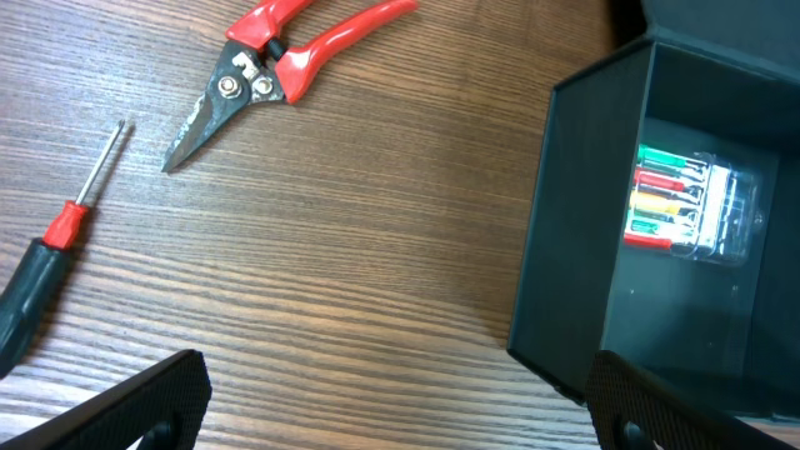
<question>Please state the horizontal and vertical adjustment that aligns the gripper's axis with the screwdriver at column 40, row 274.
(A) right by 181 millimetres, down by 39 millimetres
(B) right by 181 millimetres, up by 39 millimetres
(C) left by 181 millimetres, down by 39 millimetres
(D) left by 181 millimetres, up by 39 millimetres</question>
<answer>C</answer>
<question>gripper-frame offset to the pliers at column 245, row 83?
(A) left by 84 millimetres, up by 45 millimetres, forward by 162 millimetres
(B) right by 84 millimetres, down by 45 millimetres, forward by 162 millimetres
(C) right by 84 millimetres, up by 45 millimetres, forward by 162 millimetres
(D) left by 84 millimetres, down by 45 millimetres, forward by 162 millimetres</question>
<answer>A</answer>
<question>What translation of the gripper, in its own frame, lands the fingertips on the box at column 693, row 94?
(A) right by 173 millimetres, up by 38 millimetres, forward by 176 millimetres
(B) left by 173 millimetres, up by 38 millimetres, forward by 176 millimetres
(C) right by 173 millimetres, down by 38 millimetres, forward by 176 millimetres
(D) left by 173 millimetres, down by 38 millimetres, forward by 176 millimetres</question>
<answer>A</answer>
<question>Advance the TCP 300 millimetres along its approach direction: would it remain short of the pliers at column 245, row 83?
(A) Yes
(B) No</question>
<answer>B</answer>
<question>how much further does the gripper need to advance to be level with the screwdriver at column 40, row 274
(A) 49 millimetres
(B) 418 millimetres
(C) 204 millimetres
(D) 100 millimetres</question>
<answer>D</answer>
